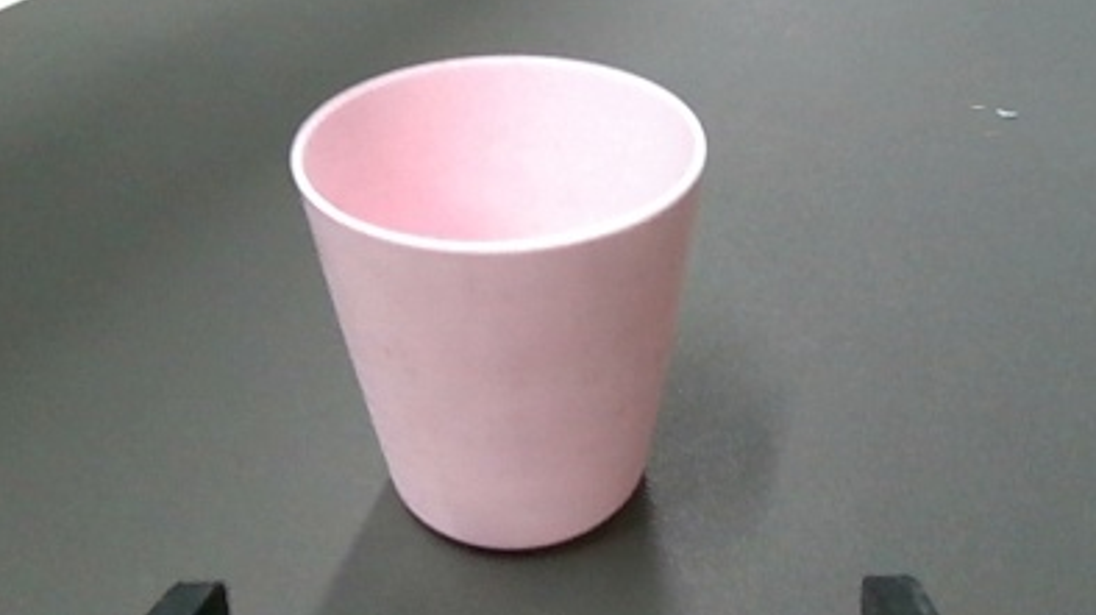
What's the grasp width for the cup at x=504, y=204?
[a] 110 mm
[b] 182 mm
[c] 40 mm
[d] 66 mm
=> [d] 66 mm
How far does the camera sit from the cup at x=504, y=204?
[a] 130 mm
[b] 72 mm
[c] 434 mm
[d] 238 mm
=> [d] 238 mm
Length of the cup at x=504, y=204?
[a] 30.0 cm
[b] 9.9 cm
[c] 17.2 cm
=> [b] 9.9 cm
